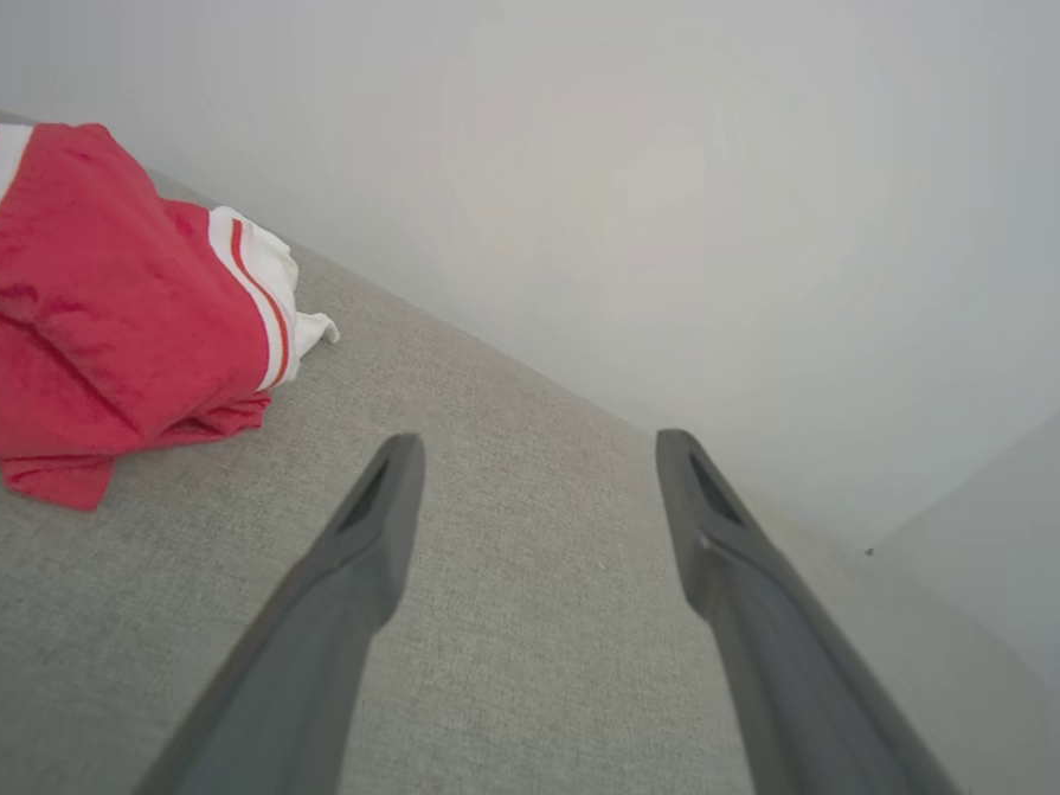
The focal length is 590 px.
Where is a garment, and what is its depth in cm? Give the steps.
Location: (133, 342)
Edges: (2, 473), (108, 133)
Span in pixels = sqrt((108 - 2)^2 + (473 - 133)^2) = 356 px
Actual span ≈ 11.4 cm
Depth = focal length * actual span / span in pixels = 590 * 11.4 / 356 = 18.9 cm
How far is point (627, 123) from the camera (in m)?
0.471
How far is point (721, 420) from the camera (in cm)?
63.8
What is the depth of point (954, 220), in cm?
52.3
